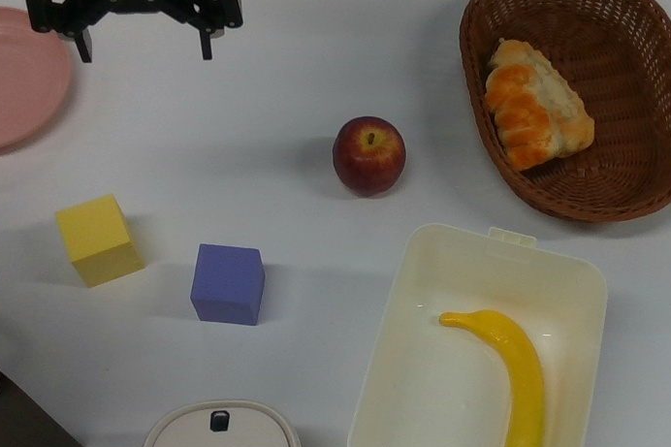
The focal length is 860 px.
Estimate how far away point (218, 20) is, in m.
0.66
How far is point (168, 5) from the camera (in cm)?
61.7
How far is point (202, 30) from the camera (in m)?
0.66
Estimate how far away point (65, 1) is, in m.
0.64
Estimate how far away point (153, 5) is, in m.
0.61
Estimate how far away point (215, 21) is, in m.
0.66
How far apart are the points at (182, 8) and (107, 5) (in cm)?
5.3
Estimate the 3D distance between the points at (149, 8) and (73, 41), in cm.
8.7
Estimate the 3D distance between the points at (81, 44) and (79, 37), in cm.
0.9
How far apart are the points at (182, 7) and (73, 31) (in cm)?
8.7
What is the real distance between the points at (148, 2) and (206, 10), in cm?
5.7
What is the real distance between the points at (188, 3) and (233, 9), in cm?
3.3
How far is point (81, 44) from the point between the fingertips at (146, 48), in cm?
5.3
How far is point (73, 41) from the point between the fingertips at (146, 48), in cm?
5.8
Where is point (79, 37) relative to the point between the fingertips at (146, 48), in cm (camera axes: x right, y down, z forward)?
-4.0, 0.3, -4.3
